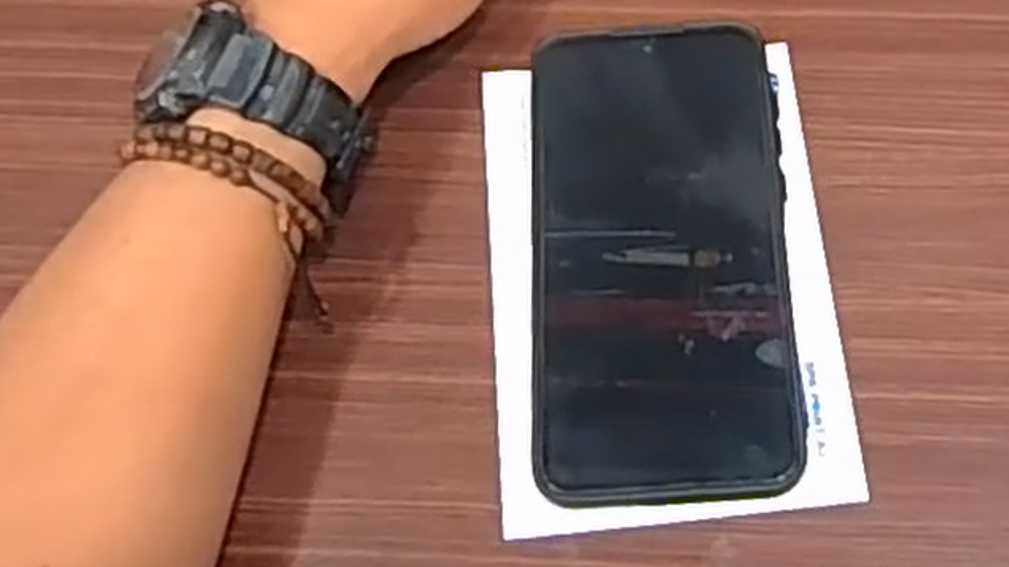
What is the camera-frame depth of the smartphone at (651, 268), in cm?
36.5
